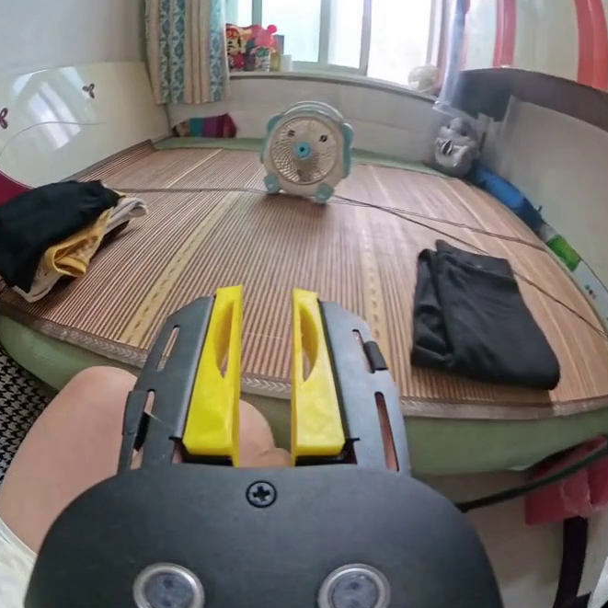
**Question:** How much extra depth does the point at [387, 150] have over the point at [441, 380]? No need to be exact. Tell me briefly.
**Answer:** In this image, the point at [387, 150] is behind the point at [441, 380] by roughly 4ft.

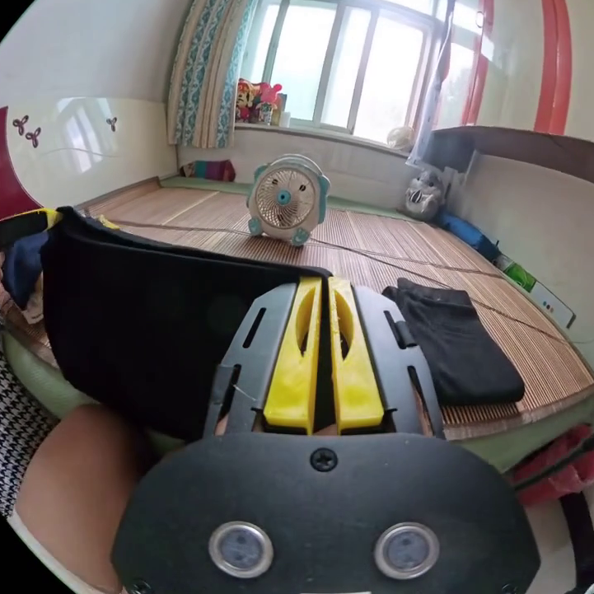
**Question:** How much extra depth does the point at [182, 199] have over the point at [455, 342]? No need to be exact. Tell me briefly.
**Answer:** In this image, the point at [182, 199] is behind the point at [455, 342] by roughly 3ft.

